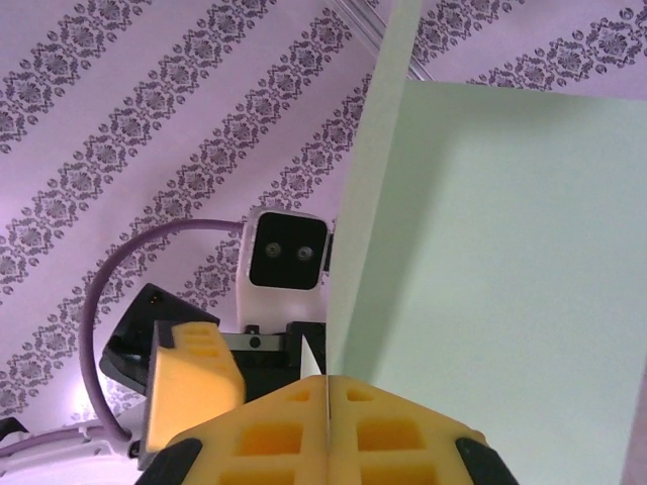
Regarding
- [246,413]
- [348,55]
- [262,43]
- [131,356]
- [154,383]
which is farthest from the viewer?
[348,55]

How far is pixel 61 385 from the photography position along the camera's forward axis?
0.548 meters

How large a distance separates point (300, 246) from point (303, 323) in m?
0.043

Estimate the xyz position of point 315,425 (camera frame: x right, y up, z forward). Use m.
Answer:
(-0.001, -0.031, 0.068)

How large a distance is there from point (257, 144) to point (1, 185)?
1.220ft

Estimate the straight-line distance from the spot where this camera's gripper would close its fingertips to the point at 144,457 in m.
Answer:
0.085

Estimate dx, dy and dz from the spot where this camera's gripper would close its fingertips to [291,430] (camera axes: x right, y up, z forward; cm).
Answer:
(-0.6, 0.3, -2.3)

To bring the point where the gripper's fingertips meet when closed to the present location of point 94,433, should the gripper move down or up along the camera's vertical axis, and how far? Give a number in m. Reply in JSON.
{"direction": "down", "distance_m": 0.121}

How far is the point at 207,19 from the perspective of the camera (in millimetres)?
568

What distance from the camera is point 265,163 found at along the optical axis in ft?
2.348

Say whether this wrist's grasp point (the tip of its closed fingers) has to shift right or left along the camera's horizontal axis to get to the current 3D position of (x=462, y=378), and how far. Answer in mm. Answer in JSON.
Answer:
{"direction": "right", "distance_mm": 65}

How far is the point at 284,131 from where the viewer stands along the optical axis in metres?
0.720

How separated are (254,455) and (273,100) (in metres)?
0.707

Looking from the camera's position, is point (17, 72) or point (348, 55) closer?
point (17, 72)

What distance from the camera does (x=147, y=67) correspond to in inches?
21.64

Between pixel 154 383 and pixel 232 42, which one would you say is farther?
pixel 232 42

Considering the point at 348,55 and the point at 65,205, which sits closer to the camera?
the point at 65,205

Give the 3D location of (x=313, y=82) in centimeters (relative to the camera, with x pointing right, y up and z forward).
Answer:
(-1.8, 30.2, 72.7)

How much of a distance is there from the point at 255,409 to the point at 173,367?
2.79 inches

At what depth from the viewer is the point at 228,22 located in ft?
1.901

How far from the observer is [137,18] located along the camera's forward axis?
1.765 ft

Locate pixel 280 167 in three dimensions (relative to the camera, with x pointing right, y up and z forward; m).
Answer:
(-0.079, 0.145, 0.726)

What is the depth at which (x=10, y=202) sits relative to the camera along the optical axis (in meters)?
0.522

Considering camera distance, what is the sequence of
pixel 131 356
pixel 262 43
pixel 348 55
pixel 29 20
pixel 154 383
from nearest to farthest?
pixel 154 383, pixel 131 356, pixel 29 20, pixel 262 43, pixel 348 55

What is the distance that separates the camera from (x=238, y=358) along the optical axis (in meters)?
0.213

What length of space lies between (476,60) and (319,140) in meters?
0.295

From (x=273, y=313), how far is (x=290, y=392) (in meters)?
0.151
